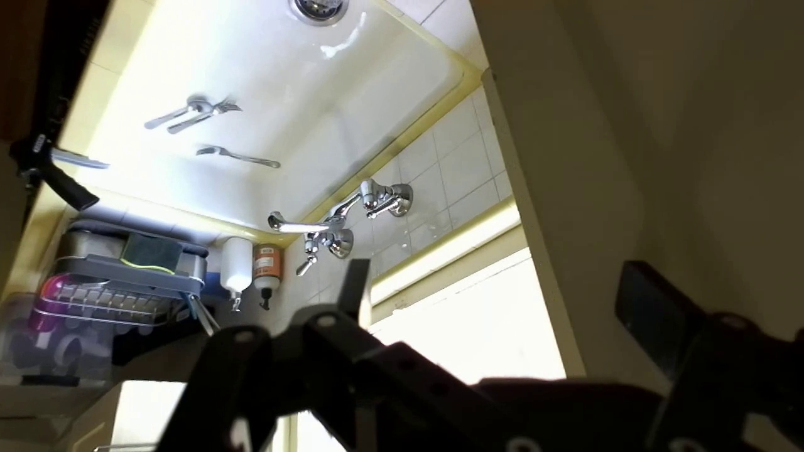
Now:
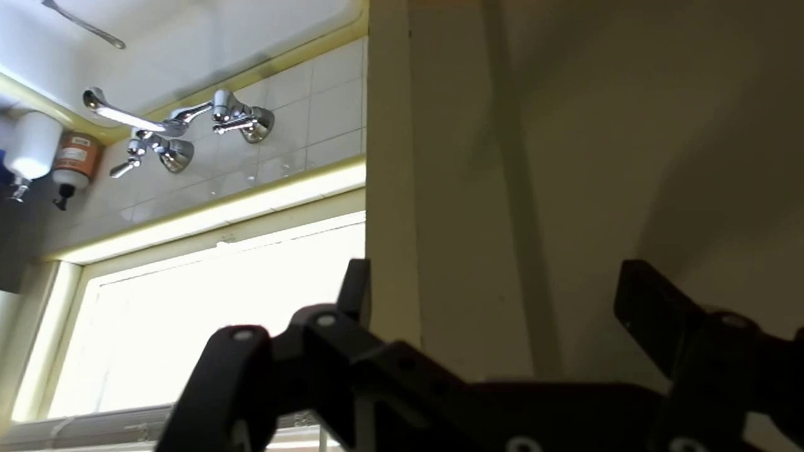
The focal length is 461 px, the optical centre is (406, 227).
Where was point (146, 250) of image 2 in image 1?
hidden
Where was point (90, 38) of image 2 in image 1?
[255, 167]
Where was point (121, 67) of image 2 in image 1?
[282, 183]
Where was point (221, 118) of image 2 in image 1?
[371, 205]
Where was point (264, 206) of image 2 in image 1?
[424, 270]
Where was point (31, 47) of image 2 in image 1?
[219, 189]
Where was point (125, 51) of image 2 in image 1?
[281, 168]
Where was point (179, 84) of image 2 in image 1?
[328, 183]
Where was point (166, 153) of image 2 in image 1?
[333, 244]
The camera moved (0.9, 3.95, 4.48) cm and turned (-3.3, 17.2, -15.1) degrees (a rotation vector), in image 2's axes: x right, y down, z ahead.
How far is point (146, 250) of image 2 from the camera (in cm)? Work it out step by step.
Same point in image 1: hidden, so can't triangulate
Depth by eye ≈ 90.9 cm
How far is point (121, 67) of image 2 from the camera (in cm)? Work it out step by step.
Same point in image 1: (282, 183)
Lens distortion: small
With the camera's turn undone = (282, 183) rotated by (3.3, -17.2, 15.1) degrees = (138, 93)
Parallax in y = 93 - 67 = 26 px
Pixels from centre = 93 - 227 = -134 px
Depth = (focal length · move down - pixels from centre · move ahead) / parallax = (461 · 3.95 - (-134) · 4.48) / 26 = (1820.95 - (-600.32)) / 26 = 2421.27 / 26 = 93.1 cm
